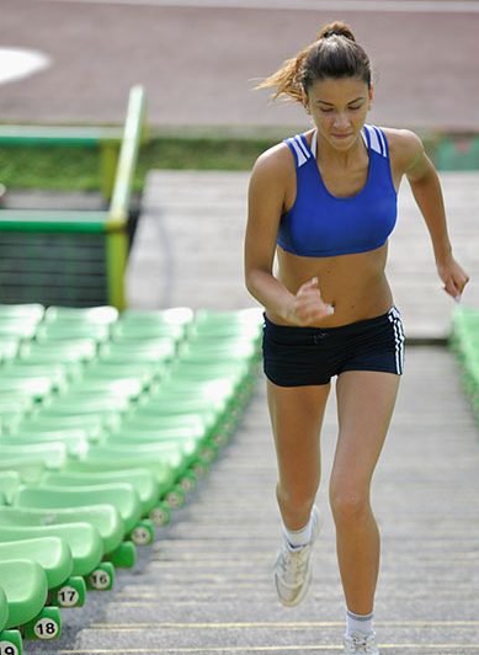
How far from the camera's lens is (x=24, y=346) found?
17.7 meters

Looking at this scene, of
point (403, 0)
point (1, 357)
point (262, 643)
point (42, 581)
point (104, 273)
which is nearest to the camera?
point (42, 581)

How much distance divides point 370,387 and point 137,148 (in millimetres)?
17198

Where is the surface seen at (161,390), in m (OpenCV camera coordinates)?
(-0.47, 0.39, 15.91)

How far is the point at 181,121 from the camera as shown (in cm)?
2804

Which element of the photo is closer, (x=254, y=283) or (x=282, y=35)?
(x=254, y=283)

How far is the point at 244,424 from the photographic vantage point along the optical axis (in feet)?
55.3

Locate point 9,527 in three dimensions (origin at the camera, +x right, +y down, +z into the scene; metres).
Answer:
(-0.74, 0.64, 8.38)

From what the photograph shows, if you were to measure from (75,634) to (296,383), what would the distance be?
1.30 metres

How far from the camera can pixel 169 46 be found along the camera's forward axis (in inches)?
1263

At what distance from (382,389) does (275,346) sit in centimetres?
42

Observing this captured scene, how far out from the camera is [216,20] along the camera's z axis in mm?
33700

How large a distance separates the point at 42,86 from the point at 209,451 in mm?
15912

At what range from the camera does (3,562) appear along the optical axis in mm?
7141

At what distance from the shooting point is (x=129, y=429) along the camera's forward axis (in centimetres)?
1364

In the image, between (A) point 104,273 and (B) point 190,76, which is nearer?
(A) point 104,273

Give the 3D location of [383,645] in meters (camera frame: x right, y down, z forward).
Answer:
(0.45, 1.00, 8.25)

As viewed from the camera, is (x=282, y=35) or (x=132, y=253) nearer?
(x=132, y=253)

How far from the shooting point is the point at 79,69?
30594 mm

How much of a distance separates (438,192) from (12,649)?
2275 millimetres

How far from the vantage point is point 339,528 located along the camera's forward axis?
7.12 meters

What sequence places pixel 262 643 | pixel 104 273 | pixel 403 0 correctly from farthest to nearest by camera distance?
pixel 403 0 > pixel 104 273 > pixel 262 643

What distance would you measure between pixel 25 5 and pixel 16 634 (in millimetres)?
28311
